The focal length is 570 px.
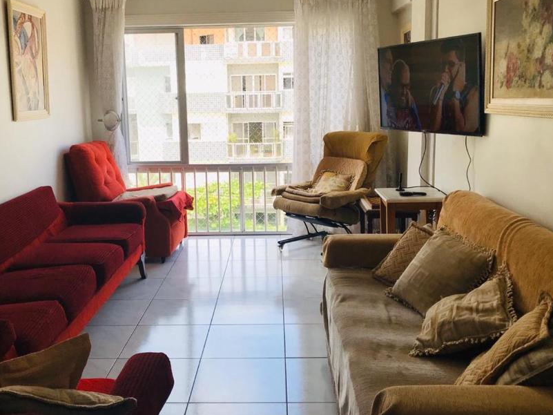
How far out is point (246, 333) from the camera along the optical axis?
3452mm

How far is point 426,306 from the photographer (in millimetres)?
2514

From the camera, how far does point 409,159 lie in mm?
4839

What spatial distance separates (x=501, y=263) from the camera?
2.29 metres

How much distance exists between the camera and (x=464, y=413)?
5.03 feet

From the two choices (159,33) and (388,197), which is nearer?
(388,197)

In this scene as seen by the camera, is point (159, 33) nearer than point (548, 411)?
No

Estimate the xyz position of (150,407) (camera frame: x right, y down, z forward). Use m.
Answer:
(-0.37, 0.58, 1.66)

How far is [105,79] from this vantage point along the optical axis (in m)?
5.39

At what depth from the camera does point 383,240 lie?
3.14 meters

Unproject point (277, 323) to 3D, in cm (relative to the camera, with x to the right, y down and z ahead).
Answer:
(1, 72, 359)

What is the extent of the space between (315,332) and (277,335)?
0.23 m

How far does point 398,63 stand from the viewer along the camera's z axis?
162 inches

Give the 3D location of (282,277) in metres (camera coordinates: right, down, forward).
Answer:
(0.04, 0.55, 4.47)

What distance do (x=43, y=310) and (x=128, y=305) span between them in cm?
130

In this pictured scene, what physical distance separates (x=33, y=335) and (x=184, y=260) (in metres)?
2.56

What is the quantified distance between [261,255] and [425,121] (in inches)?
78.3

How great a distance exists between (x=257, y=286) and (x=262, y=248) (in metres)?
1.10

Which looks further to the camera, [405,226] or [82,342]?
[405,226]

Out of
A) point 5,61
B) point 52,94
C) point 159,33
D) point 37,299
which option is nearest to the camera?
point 37,299

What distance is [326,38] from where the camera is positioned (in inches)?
208

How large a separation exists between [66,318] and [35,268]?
2.11ft

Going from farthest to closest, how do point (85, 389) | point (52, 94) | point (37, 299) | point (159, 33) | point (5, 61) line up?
point (159, 33)
point (52, 94)
point (5, 61)
point (37, 299)
point (85, 389)
